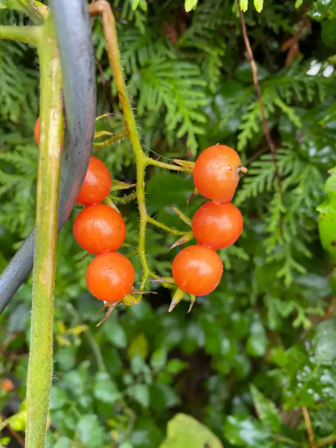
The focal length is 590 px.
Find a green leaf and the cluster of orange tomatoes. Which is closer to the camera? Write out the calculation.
Green leaf: at (266, 409), depth ≈ 33.7 cm
Cluster of orange tomatoes: at (189, 260), depth ≈ 19.4 cm
Comparison: 19.4 < 33.7
Answer: cluster of orange tomatoes
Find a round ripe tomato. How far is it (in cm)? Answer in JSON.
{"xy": [217, 173], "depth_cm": 17.5}
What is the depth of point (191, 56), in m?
0.308
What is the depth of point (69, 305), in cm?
36.0
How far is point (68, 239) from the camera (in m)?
0.342
